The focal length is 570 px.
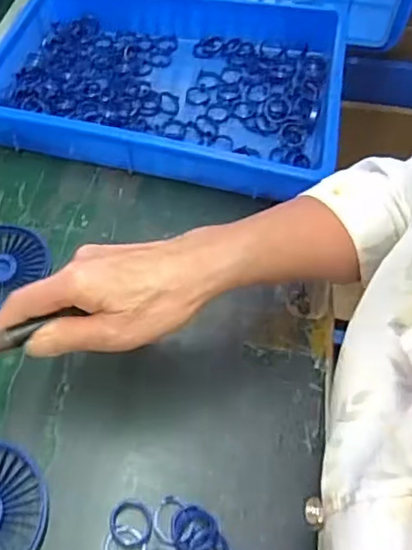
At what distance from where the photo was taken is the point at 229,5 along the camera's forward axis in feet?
2.03

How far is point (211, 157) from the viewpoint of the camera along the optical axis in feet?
1.67

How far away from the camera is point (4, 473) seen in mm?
400

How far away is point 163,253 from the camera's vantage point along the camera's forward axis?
370 millimetres

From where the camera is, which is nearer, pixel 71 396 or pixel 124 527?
pixel 124 527

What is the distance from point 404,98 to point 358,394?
75.9 centimetres

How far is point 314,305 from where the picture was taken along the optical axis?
501 millimetres

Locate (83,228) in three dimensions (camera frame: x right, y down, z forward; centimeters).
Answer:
(-11.7, -4.6, 52.5)

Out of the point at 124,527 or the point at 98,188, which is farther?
the point at 98,188

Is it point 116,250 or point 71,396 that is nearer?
point 116,250

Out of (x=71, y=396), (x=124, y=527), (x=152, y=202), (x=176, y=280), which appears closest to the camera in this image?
(x=176, y=280)

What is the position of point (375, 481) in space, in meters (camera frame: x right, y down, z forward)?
(0.076, 0.093, 0.301)

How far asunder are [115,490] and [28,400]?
90mm

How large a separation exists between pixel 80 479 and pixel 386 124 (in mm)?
784

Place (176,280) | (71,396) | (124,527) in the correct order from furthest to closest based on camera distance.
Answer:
(71,396)
(124,527)
(176,280)

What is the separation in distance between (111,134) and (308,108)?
0.686ft

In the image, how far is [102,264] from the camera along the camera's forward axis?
14.18 inches

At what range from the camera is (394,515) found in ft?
0.95

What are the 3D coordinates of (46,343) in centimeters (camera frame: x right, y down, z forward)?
(-10.5, 4.2, 36.9)

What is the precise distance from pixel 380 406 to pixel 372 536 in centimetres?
6.3

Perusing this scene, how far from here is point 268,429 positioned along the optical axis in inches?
17.80

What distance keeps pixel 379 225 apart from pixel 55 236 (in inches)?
11.04

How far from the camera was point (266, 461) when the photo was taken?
17.23 inches
